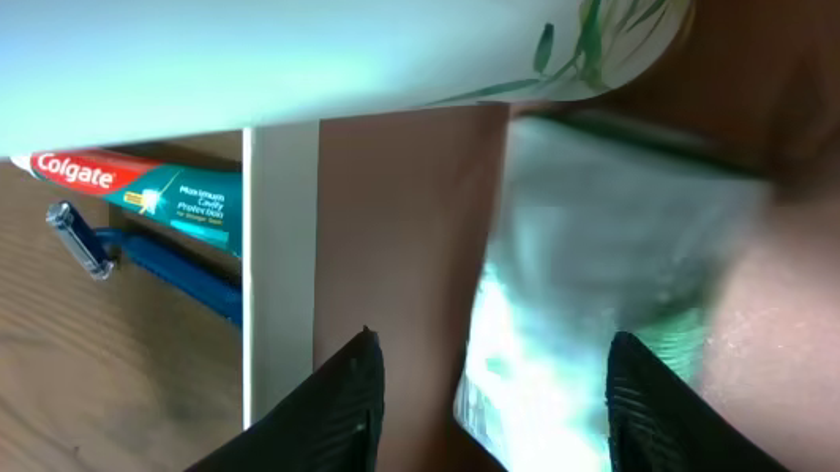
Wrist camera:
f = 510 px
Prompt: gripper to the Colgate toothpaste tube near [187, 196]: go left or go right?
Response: left

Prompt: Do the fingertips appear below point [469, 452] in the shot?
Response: no

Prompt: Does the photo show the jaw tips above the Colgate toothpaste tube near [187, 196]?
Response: no

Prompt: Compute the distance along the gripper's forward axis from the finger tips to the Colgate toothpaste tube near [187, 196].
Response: 10.6 cm

